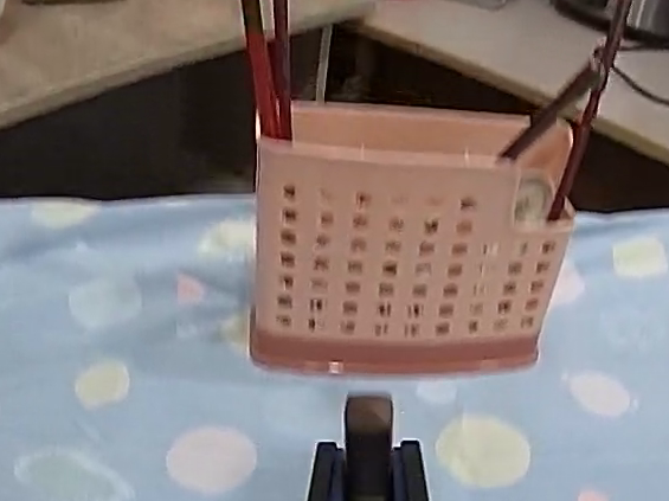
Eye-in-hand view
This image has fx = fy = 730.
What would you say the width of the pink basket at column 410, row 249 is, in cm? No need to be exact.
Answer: About 18 centimetres.
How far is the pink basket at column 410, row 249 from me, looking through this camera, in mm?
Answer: About 399 millimetres.
